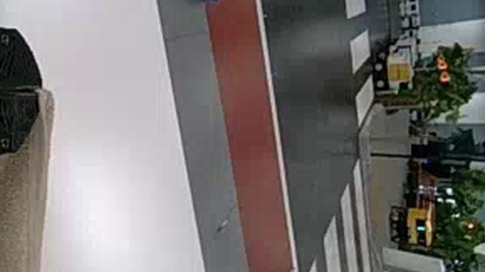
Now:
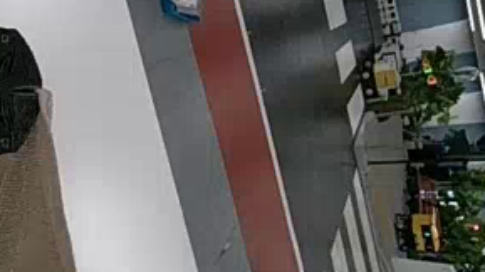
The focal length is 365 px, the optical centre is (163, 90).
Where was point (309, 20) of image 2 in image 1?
[327, 7]
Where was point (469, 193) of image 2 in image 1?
[468, 192]
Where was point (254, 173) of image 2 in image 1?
[257, 156]
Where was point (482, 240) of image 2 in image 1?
[475, 239]
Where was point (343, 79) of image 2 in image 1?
[355, 70]
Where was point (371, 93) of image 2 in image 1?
[382, 85]
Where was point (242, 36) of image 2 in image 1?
[258, 19]
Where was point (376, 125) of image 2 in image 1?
[383, 117]
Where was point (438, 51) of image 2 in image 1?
[456, 48]
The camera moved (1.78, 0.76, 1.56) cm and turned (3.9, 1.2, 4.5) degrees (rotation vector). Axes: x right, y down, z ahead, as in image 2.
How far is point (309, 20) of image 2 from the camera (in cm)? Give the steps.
In image 1: (327, 7)
Lens distortion: small
With the camera's turn undone = (327, 7) rotated by (-3.9, -1.2, -4.5) degrees = (310, 21)
Disparity in x = 310 - 309 = 1 px, too small to triangulate
Depth by eye ~ 499.4 cm
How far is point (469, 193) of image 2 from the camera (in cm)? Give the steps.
In image 1: (468, 192)
Lens distortion: small
With the camera's turn undone = (468, 192) rotated by (-3.9, -1.2, -4.5) degrees = (469, 193)
Disparity in x = 469 - 469 = 0 px, too small to triangulate
Depth by eye ~ 1051.7 cm
